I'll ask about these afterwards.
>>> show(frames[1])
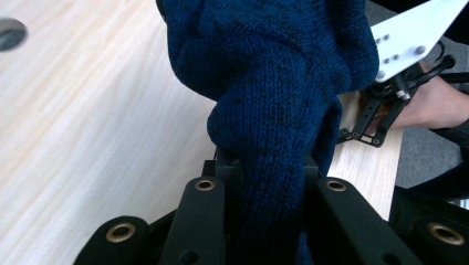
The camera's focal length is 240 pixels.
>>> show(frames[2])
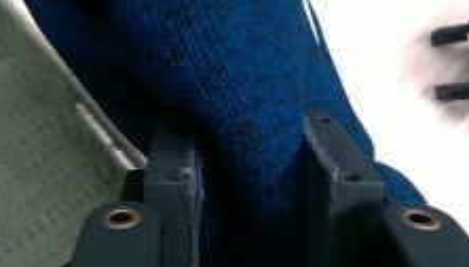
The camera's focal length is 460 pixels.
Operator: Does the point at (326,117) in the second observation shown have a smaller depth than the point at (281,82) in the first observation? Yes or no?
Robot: No.
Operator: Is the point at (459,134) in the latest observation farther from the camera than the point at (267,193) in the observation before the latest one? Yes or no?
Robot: Yes.
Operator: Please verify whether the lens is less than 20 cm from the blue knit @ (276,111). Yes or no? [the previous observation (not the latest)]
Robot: Yes.
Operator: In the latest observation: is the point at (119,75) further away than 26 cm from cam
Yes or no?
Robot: No.
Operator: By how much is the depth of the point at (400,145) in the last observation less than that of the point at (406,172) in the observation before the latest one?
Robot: 55.2 cm.
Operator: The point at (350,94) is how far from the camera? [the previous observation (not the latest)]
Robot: 32.4 cm.
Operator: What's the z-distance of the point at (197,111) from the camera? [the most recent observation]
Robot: 8.8 cm.
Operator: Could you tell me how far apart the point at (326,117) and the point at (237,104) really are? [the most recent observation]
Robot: 2.7 cm.
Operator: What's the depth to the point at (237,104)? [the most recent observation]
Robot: 8.6 cm.
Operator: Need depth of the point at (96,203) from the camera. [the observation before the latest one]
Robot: 24.3 cm.
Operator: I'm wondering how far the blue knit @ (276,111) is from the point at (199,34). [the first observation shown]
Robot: 4.2 cm.
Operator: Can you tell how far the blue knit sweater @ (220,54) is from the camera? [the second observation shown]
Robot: 8.5 cm.
